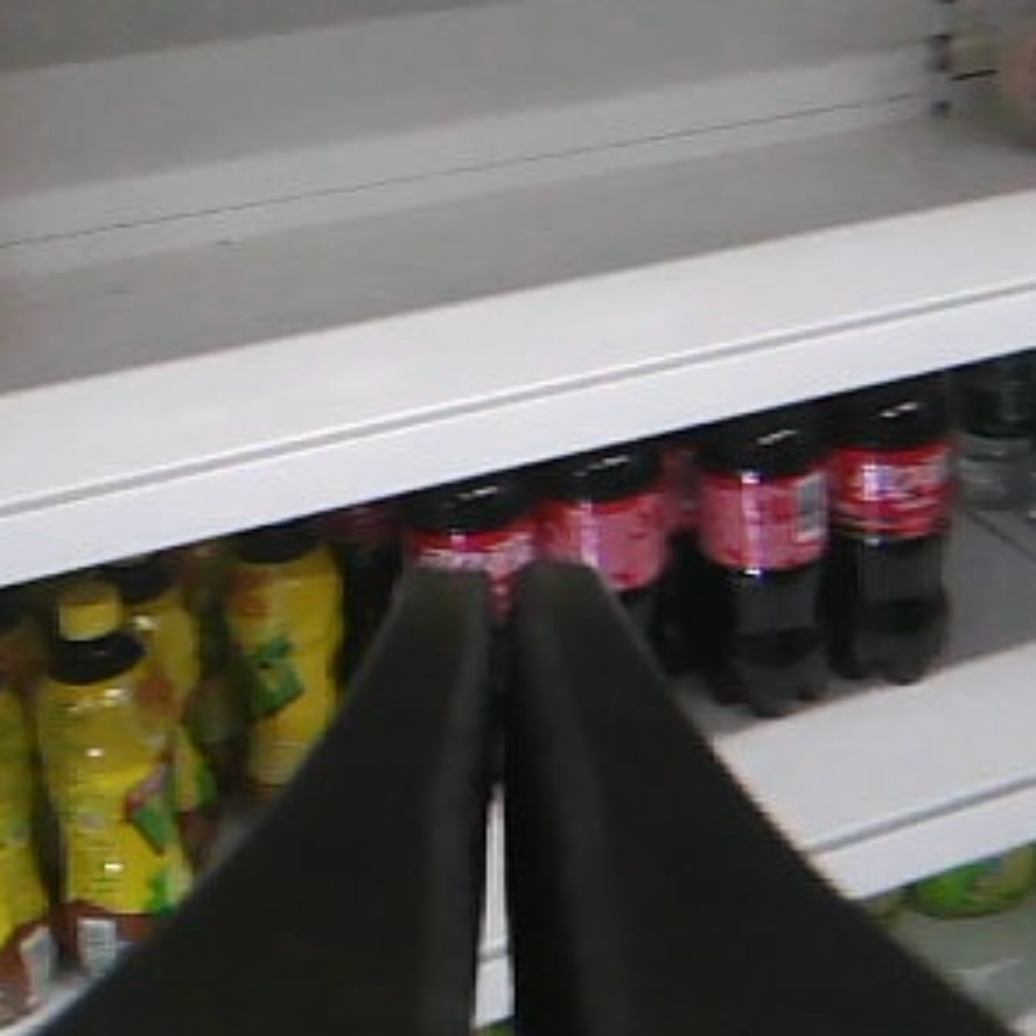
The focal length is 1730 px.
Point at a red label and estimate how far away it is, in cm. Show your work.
Pixel: (757, 523)
Edge pixels: (701, 521), (824, 521)
Size in pixels = 824 - 701 = 123 px
Physical size ~ 7.0 cm
Depth = focal length * physical size / size in pixels = 1730 * 7.0 / 123 = 98.5 cm
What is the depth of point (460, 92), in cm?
110.9
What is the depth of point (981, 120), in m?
1.204
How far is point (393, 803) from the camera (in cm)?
8.5
